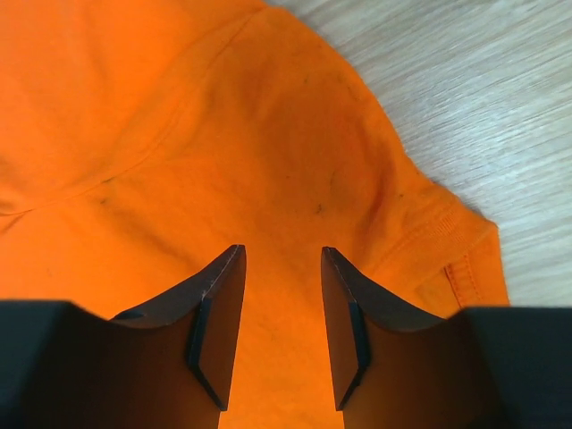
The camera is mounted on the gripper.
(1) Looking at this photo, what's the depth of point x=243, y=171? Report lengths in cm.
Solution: 16.6
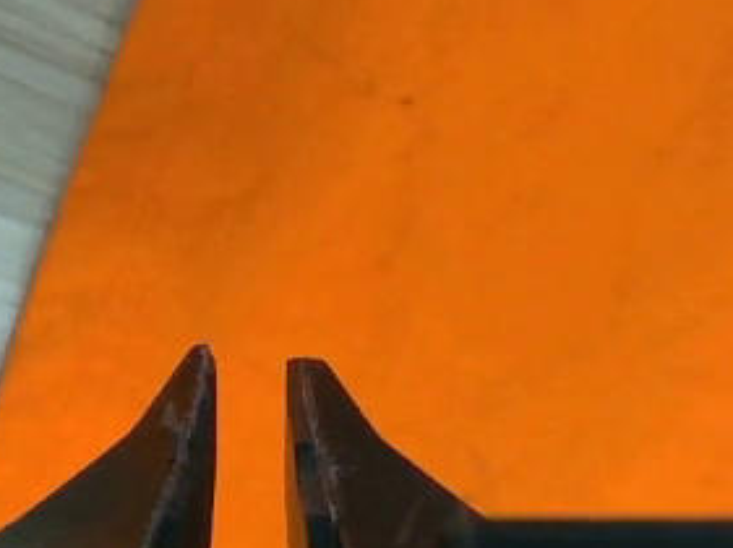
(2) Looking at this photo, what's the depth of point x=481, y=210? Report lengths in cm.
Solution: 20.9
